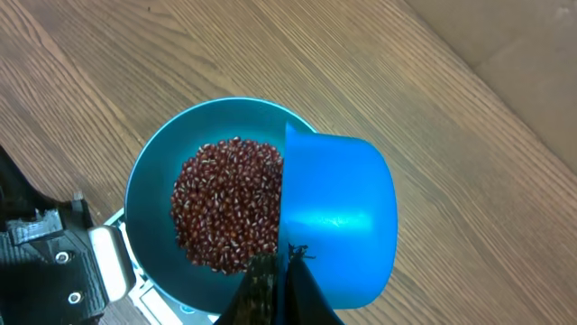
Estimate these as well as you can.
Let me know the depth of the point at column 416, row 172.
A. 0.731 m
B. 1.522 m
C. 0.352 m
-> C
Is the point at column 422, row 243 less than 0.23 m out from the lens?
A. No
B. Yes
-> A
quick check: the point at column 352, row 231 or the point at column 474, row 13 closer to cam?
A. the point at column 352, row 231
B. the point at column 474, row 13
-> A
